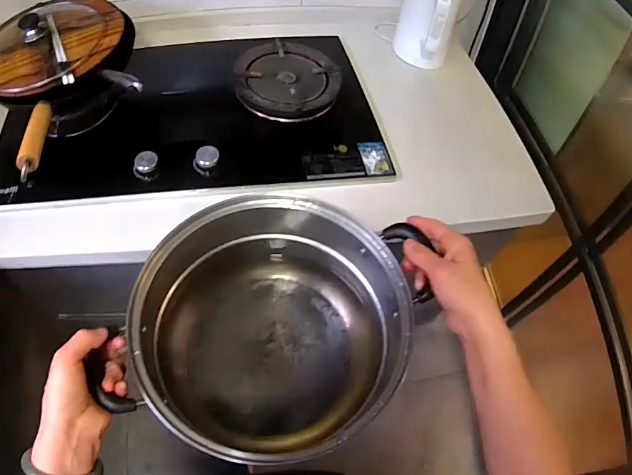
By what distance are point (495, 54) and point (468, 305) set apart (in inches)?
42.96

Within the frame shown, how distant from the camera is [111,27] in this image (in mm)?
674

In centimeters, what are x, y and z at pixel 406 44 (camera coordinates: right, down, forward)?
(23.8, -44.6, 96.7)

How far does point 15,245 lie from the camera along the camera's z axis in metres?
0.630

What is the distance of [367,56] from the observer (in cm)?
100.1

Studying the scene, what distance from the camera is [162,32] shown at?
97.4cm

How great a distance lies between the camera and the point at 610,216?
91.5 cm

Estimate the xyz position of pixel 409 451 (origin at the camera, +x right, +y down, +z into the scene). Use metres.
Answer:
(0.336, 0.671, 1.277)

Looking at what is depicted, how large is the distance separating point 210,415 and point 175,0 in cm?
94.0

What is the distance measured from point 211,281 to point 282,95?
46.3 cm

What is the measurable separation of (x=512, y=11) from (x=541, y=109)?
292 millimetres

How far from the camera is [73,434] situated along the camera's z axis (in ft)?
0.964

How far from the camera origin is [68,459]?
28.6 cm

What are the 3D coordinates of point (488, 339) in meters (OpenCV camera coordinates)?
(0.158, 0.090, 0.365)

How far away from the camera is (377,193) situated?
78.8 centimetres

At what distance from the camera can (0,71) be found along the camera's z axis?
1.938 feet
